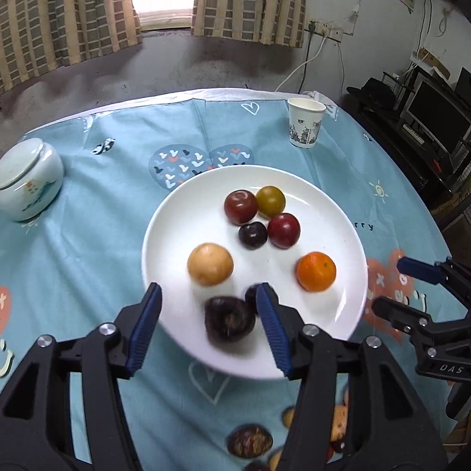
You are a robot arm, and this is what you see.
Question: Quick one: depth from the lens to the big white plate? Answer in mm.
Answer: 248

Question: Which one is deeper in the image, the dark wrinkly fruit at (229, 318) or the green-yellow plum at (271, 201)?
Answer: green-yellow plum

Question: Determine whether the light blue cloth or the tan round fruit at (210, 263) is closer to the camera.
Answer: tan round fruit

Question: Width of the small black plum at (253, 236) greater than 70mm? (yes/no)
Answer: no

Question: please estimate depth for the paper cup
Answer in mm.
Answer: 329

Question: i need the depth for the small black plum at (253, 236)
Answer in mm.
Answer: 238

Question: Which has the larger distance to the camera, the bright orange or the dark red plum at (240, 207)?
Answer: dark red plum

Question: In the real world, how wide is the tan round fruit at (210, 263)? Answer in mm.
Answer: 45

